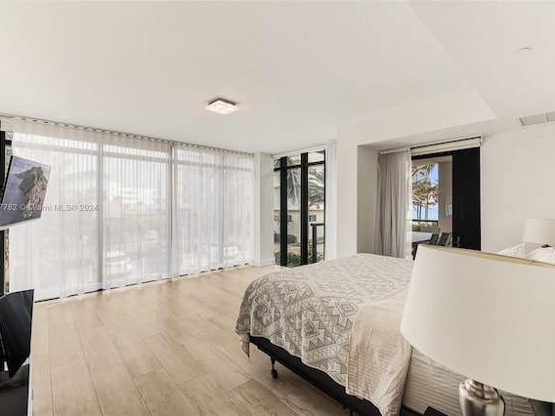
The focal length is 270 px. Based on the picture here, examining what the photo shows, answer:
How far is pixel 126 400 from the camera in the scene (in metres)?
1.97

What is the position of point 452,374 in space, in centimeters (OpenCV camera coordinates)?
(80, 76, 123)

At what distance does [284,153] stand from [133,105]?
338 centimetres

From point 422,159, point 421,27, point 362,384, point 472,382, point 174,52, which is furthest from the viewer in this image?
point 422,159

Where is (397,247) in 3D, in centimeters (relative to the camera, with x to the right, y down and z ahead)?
(176, 58, 398)

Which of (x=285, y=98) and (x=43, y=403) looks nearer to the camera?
(x=43, y=403)

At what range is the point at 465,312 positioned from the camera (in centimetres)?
64

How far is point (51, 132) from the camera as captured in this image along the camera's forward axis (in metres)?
3.92

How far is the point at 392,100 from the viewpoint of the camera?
119 inches

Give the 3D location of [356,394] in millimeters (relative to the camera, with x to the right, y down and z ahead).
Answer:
(435, 1024, 1500)

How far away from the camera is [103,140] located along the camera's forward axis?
4.31 m

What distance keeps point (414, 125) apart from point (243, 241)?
409 cm

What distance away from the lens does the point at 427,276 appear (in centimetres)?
75

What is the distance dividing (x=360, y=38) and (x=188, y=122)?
271cm

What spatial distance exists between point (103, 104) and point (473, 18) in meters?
3.51

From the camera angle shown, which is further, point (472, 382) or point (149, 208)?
point (149, 208)

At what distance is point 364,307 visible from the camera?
1.61 m

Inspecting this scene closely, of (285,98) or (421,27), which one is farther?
(285,98)

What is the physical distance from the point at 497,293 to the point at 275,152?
5720mm

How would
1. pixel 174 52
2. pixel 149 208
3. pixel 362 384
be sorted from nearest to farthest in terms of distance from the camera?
pixel 362 384 → pixel 174 52 → pixel 149 208

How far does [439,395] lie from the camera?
1247 mm

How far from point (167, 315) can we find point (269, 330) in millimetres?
1887

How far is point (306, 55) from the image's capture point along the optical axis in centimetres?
212
